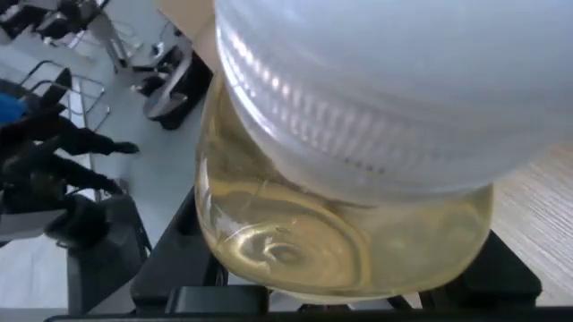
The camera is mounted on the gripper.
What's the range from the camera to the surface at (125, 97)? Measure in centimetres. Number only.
290.5
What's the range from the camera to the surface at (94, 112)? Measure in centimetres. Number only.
316.0
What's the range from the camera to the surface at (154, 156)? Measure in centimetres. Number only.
216.0
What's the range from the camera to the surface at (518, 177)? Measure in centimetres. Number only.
32.2
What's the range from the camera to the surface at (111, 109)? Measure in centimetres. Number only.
296.9
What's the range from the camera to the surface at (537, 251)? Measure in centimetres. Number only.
29.2
